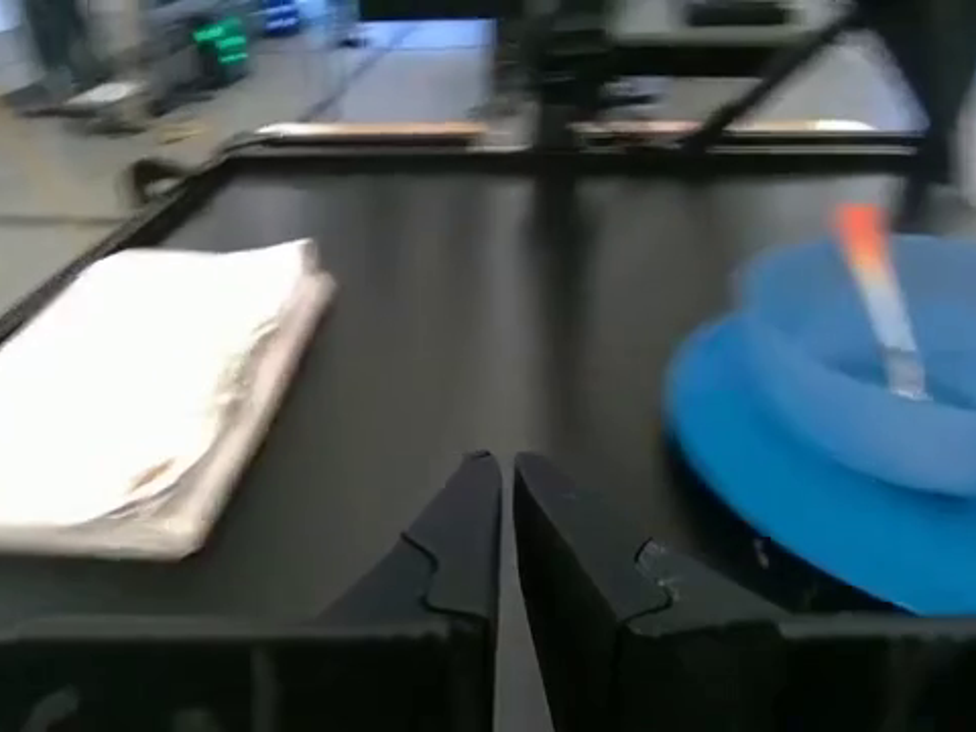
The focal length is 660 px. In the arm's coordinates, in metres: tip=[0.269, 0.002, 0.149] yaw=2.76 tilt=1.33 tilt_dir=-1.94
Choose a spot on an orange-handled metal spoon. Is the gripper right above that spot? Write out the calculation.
Orange-handled metal spoon: pixel (873, 287)
Spot straight below the gripper: below the picture
Error right in the picture: about 0.219 m
Error up in the picture: about 0.246 m
Picture right, in the arm's axes = (cos(yaw), sin(yaw)) = (cos(2.76), sin(2.76)) = (-0.928, 0.372)
Picture up, in the arm's axes = (-sin(yaw), cos(yaw)) = (-0.372, -0.928)
Move = error right * picture right + error up * picture up = 0.219 * (-0.928, 0.372) + 0.246 * (-0.372, -0.928) = (-0.295, -0.147) m
New position = tip + move = (0.269, 0.002) + (-0.295, -0.147) = (-0.026, -0.145) m
Distance to move = sqrt((-0.295)^2 + (-0.147)^2) = 0.330 m
Lined up (within 0.02 m)? 0.330 >= 0.02, so no
